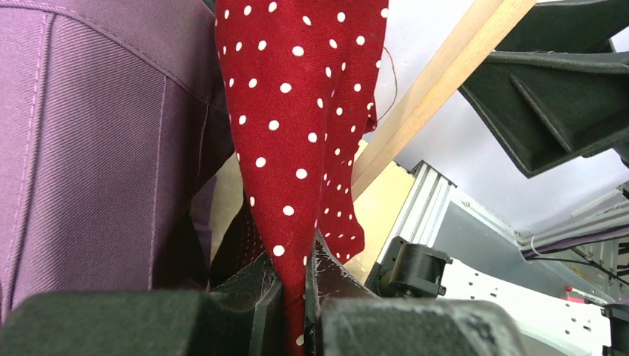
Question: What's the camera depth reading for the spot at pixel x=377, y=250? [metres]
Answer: About 0.610 meters

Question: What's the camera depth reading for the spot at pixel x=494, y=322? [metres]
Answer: About 0.034 meters

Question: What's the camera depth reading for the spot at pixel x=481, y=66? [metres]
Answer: About 0.169 meters

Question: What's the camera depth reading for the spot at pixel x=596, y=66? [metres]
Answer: About 0.139 meters

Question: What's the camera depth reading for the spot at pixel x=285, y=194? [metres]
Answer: About 0.106 meters

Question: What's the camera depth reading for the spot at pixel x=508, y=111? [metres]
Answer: About 0.173 meters

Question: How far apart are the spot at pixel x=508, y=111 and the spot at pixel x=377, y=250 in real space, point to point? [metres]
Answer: About 0.469 meters

